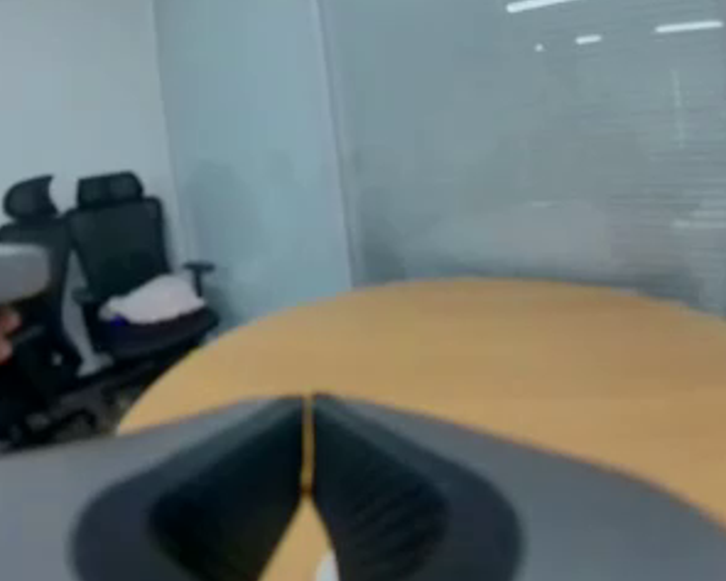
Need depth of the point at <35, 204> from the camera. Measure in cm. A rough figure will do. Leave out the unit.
115
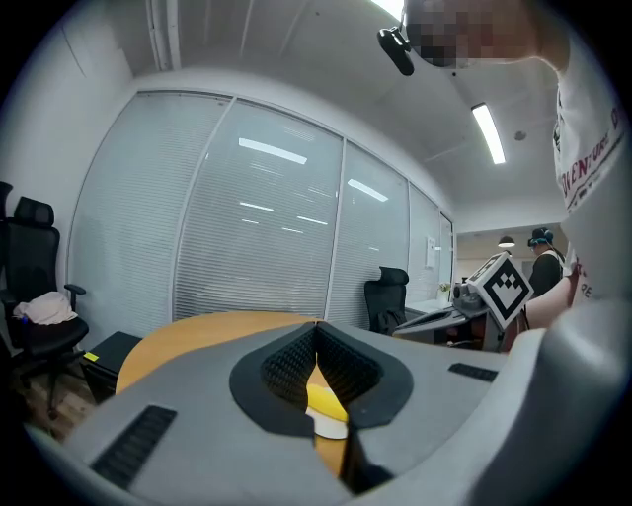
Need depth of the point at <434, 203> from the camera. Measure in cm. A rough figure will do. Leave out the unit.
208
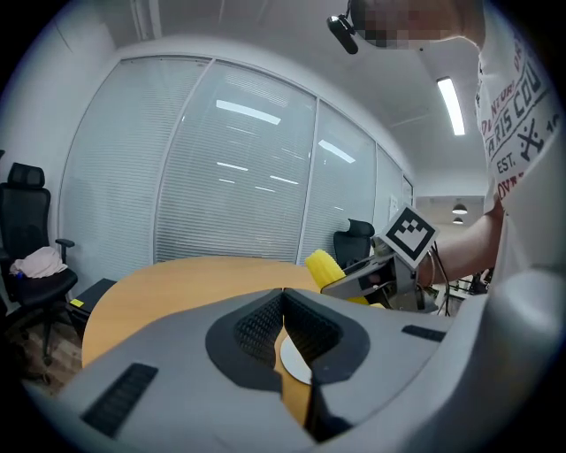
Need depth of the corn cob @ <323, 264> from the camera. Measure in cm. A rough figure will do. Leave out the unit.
22
